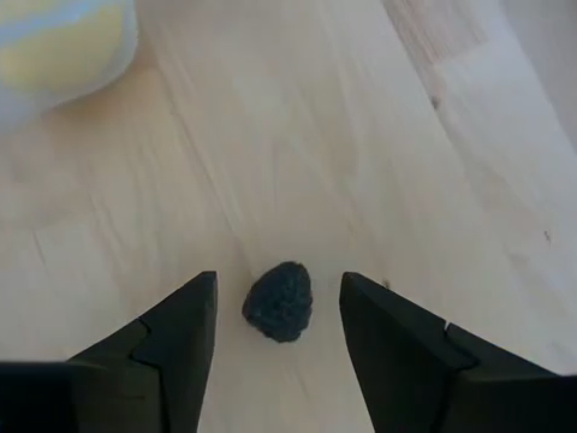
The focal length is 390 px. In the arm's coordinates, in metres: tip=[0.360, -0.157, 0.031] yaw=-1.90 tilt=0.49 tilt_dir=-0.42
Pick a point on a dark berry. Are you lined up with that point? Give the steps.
Dark berry: pixel (280, 300)
Spot straight below the gripper: (270, 284)
Offset right in the image ≈ 0.004 m
Offset up in the image ≈ -0.005 m
Image right, in the arm's axes = (cos(yaw), sin(yaw)) = (cos(-1.90), sin(-1.90)) = (-0.323, -0.946)
Image up, in the arm's axes = (-sin(yaw), cos(yaw)) = (0.946, -0.323)
Move = offset right * image right + offset up * image up = 0.004 * (-0.323, -0.946) + (-0.005) * (0.946, -0.323) = (-0.006, -0.002) m
New position = tip + move = (0.360, -0.157) + (-0.006, -0.002) = (0.354, -0.159) m
Distance to move = sqrt((-0.006)^2 + (-0.002)^2) = 0.006 m
Lined up (within 0.02 m)? 0.006 < 0.02, so yes
